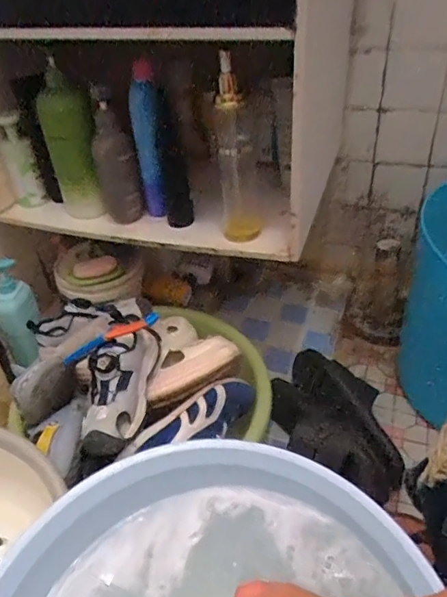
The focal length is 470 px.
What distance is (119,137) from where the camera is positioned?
74.9 centimetres

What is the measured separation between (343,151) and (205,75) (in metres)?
0.488

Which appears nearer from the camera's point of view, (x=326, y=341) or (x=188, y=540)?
(x=188, y=540)

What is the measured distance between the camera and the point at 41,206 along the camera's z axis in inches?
35.29

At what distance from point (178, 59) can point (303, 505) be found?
564 millimetres

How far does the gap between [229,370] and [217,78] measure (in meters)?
0.416

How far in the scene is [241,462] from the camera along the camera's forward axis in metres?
0.486

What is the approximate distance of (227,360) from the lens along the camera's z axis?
728 mm

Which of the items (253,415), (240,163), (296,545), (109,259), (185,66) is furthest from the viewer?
(109,259)

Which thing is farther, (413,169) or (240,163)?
(413,169)

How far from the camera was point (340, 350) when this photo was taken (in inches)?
41.39

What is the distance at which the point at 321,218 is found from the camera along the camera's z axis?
3.793 ft

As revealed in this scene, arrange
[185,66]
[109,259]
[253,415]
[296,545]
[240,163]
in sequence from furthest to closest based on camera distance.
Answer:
[109,259] → [253,415] → [240,163] → [185,66] → [296,545]

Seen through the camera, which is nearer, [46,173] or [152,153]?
[152,153]

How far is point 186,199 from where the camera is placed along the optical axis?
30.90 inches

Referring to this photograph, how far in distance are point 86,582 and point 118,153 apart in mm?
591

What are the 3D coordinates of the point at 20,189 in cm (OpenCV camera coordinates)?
(-37.6, -20.1, 87.4)

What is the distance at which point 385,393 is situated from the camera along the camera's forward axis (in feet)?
3.076

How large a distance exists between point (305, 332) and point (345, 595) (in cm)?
70.6

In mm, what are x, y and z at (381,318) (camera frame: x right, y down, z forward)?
(358, 44, 1076)

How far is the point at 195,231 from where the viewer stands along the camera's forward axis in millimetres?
792

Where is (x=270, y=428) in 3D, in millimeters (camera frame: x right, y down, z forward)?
(87, 241, 881)

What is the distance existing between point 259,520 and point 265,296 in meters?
0.747
